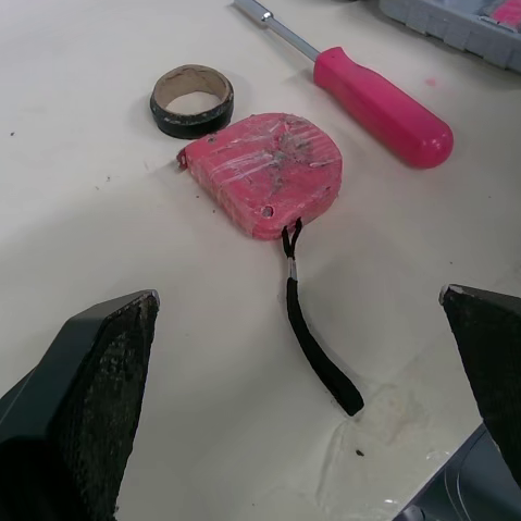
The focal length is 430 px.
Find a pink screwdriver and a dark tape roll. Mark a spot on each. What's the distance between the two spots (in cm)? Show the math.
Pink screwdriver: at (397, 121), depth ≈ 19.3 cm
Dark tape roll: at (191, 77), depth ≈ 21.3 cm
Offset in the image plane ≈ 10.1 cm
Depth offset = 21.3 - 19.3 = 2.0 cm
Distance = √(offset in the image plane² + depth offset²) = √(10.1² + 2.0²) = 10.3 cm
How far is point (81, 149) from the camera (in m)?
0.189
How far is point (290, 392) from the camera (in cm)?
14.4
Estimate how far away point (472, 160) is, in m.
0.197
